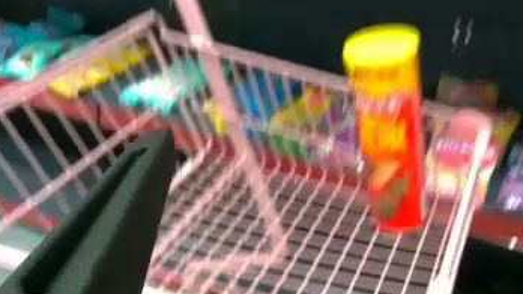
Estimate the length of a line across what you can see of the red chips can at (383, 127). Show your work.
True size ≈ 6.1 cm
Edges: (358, 129), (423, 126)
Apparent size = √((423 − 358)² + (129 − 126)²) = 65 px
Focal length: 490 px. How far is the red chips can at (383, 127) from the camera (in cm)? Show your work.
Depth = focal length × true size / apparent size = 490 × 6.1 / 65 = 46.0 cm
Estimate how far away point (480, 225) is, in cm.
71.1
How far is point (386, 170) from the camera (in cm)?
48.7
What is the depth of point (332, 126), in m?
0.832
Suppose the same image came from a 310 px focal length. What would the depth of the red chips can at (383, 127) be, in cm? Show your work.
Depth = focal length × true size / apparent size = 310 × 6.1 / 65 = 29.1 cm
